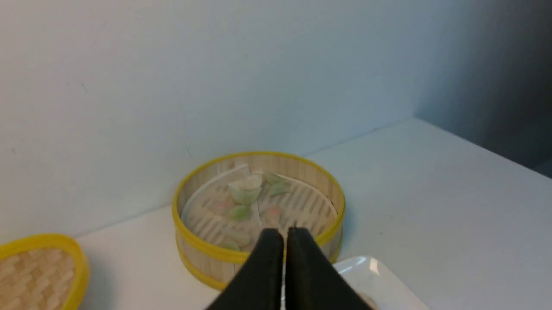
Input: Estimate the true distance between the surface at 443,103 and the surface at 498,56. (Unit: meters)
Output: About 0.220 m
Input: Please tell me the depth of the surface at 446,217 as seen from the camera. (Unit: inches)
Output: About 26.6 in
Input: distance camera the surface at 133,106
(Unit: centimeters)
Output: About 56.7 cm
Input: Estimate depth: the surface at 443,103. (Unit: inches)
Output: About 41.0 in
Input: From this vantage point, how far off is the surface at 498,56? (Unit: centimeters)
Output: About 108.2 cm
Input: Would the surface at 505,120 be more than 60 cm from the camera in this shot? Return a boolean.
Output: True
